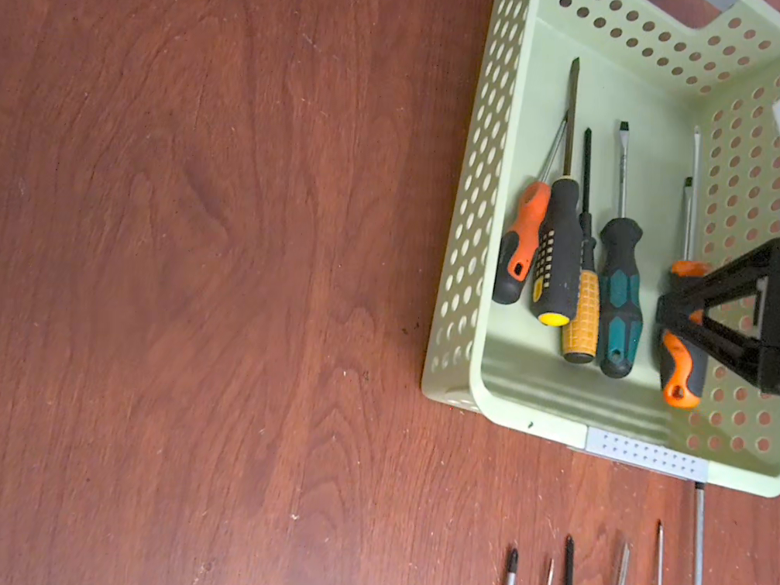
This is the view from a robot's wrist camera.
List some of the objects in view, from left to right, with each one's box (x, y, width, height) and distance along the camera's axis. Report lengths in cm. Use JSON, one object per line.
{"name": "orange and black screwdriver", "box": [492, 116, 75, 189], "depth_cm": 31.8}
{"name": "yellow and black screwdriver", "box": [530, 59, 52, 268], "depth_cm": 32.7}
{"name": "yellow and black screwdriver", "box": [562, 129, 38, 235], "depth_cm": 33.2}
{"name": "teal and black screwdriver", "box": [599, 122, 44, 257], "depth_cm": 33.7}
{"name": "orange and black screwdriver", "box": [656, 127, 52, 283], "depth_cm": 35.1}

